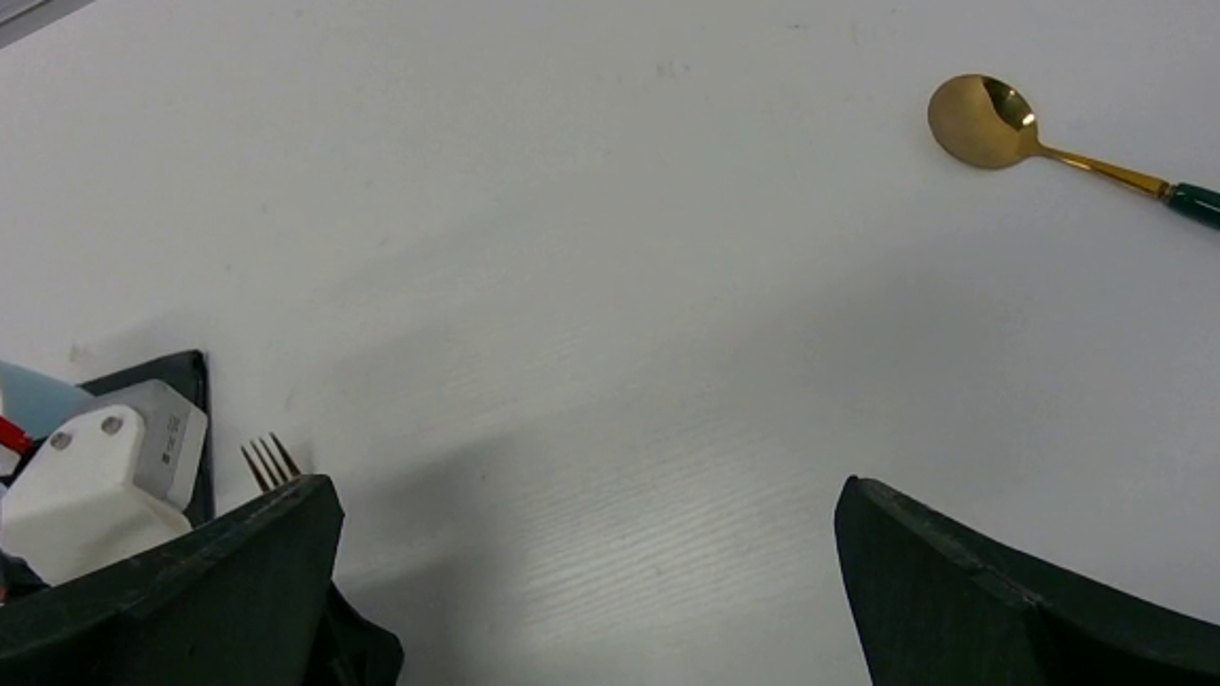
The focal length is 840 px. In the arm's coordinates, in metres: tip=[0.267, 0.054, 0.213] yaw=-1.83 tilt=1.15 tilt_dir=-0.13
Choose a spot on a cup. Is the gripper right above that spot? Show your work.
Cup: at (26, 396)
Going straight down, the gripper lands at: (734, 561)
Gap right in the picture: about -0.295 m
Gap up in the picture: about 0.070 m
Picture right, in the arm's axes = (cos(yaw), sin(yaw)) = (cos(-1.83), sin(-1.83)) = (-0.256, -0.967)
Picture up, in the arm's axes = (-sin(yaw), cos(yaw)) = (0.967, -0.256)
Move = gap right * picture right + gap up * picture up = -0.295 * (-0.256, -0.967) + 0.070 * (0.967, -0.256) = (0.143, 0.267) m
New position = tip + move = (0.267, 0.054) + (0.143, 0.267) = (0.410, 0.321) m
Distance to move = sqrt(0.143^2 + 0.267^2) = 0.303 m
Lined up (within 0.02 m)? 0.303 >= 0.02, so no
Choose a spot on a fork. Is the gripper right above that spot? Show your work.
Fork: at (272, 464)
Going straight down, the gripper lands at: (734, 561)
Gap right in the picture: about -0.230 m
Gap up in the picture: about 0.052 m
Picture right, in the arm's axes = (cos(yaw), sin(yaw)) = (cos(-1.83), sin(-1.83)) = (-0.256, -0.967)
Picture up, in the arm's axes = (-sin(yaw), cos(yaw)) = (0.967, -0.256)
Move = gap right * picture right + gap up * picture up = -0.230 * (-0.256, -0.967) + 0.052 * (0.967, -0.256) = (0.109, 0.209) m
New position = tip + move = (0.267, 0.054) + (0.109, 0.209) = (0.376, 0.263) m
Distance to move = sqrt(0.109^2 + 0.209^2) = 0.236 m
Lined up (within 0.02 m)? 0.236 >= 0.02, so no
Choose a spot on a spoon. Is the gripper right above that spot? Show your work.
Spoon: at (981, 117)
Going straight down, the gripper lands at: (734, 561)
Gap right in the picture: about 0.115 m
Gap up in the picture: about 0.183 m
Picture right, in the arm's axes = (cos(yaw), sin(yaw)) = (cos(-1.83), sin(-1.83)) = (-0.256, -0.967)
Picture up, in the arm's axes = (-sin(yaw), cos(yaw)) = (0.967, -0.256)
Move = gap right * picture right + gap up * picture up = 0.115 * (-0.256, -0.967) + 0.183 * (0.967, -0.256) = (0.148, -0.158) m
New position = tip + move = (0.267, 0.054) + (0.148, -0.158) = (0.415, -0.104) m
Distance to move = sqrt(0.148^2 + (-0.158)^2) = 0.216 m
Lined up (within 0.02 m)? 0.216 >= 0.02, so no
